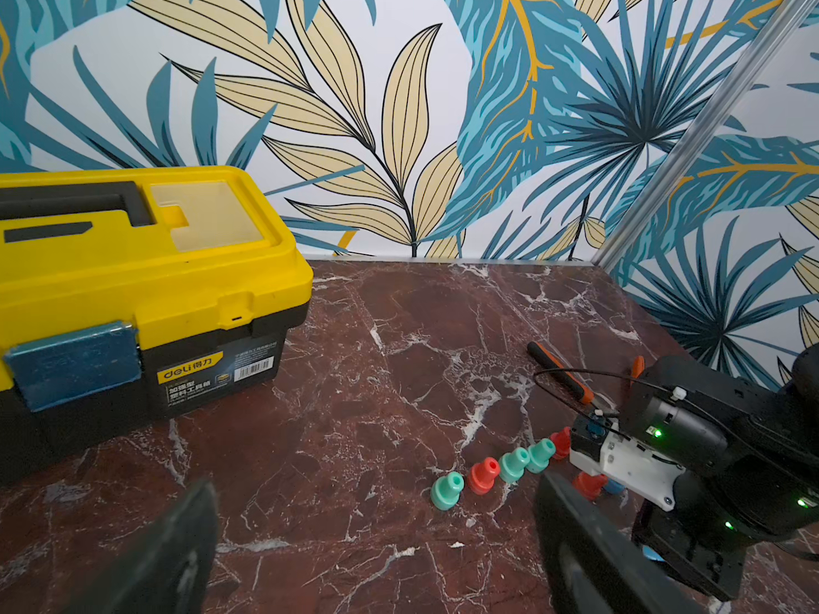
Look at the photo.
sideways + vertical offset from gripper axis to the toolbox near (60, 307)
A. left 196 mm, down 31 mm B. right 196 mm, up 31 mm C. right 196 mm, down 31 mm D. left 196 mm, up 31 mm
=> A
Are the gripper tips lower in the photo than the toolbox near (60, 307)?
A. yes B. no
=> A
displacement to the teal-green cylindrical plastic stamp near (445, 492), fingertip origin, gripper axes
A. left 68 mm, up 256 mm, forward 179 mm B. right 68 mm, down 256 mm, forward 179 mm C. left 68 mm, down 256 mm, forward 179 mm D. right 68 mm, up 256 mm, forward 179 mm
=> B
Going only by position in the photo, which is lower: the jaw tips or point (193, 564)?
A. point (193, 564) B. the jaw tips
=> A
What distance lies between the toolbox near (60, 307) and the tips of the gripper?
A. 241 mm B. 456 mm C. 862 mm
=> A
